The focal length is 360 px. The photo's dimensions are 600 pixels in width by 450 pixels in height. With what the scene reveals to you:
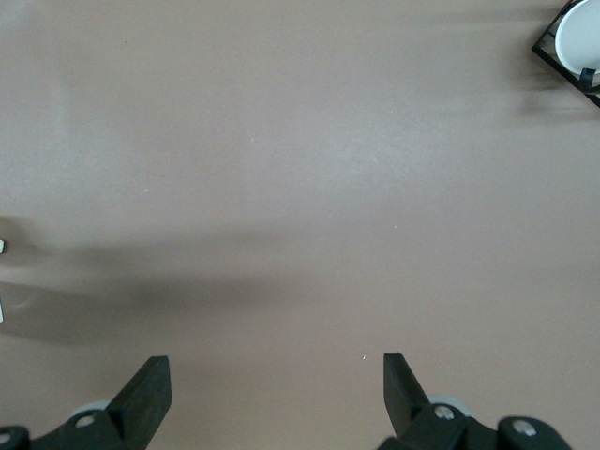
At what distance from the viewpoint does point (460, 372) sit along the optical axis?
0.61 metres

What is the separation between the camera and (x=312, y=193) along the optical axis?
0.58 meters

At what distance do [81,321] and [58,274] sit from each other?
8.7cm

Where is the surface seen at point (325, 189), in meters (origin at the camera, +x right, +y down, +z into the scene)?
(0.037, -0.058, 0.576)

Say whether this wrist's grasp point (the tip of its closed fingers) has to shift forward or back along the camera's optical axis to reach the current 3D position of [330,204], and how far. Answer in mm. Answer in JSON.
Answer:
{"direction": "forward", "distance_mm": 415}

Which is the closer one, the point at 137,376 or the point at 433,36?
the point at 137,376

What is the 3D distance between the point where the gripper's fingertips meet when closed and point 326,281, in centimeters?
43.3

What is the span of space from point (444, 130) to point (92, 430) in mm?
580

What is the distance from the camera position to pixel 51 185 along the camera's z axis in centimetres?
57.8

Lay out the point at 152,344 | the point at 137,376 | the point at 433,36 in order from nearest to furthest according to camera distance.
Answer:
1. the point at 137,376
2. the point at 433,36
3. the point at 152,344

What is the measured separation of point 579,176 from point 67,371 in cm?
90.5

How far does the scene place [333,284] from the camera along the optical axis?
1.947 ft

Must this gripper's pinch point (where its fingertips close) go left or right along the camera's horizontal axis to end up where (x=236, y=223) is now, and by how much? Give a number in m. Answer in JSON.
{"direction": "left", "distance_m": 0.095}

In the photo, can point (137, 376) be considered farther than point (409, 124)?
No

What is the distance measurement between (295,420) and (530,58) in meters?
0.70

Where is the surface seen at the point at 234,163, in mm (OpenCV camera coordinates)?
(-106, -99, 572)

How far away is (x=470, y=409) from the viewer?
2.021 feet

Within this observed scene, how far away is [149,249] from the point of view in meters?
0.59

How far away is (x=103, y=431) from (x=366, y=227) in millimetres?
511

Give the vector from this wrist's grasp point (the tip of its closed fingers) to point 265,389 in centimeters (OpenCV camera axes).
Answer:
(-5.2, 21.8, 45.2)

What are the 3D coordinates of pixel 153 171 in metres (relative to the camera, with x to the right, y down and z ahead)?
(-0.237, -0.088, 0.575)

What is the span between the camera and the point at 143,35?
0.55 metres

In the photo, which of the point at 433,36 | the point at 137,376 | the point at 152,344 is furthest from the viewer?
the point at 152,344

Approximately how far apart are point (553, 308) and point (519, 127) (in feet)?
0.99

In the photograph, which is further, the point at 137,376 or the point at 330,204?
the point at 330,204

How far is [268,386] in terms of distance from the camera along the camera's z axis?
24.20 inches

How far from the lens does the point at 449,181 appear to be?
57.2 centimetres
